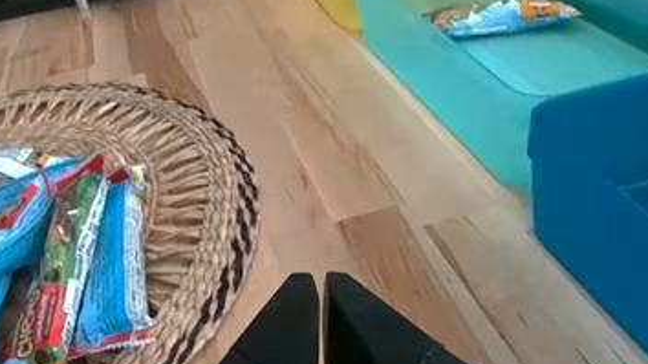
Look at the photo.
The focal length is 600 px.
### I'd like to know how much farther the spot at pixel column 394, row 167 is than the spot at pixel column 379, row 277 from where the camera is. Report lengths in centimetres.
7.6

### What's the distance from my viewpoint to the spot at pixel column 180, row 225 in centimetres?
35.3

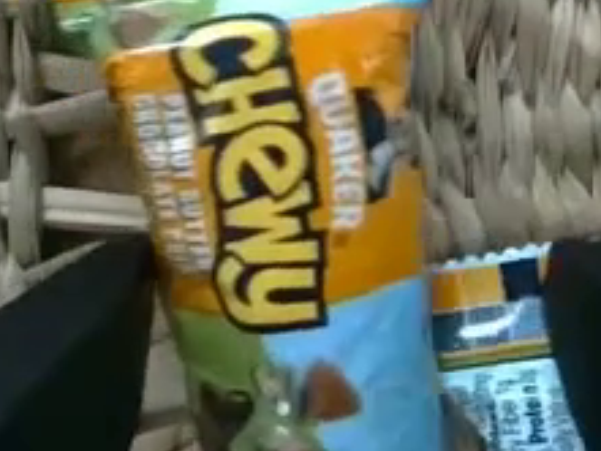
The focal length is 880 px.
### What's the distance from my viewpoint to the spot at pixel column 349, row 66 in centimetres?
8.5

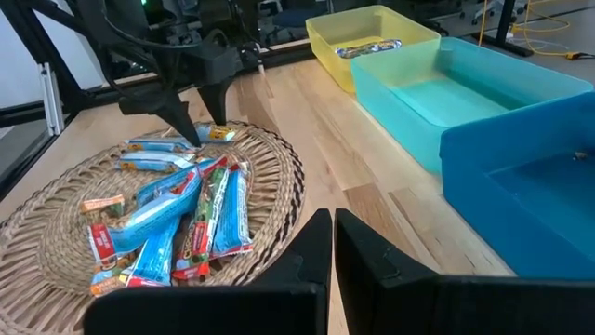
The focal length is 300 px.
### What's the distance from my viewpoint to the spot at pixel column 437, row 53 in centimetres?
51.2

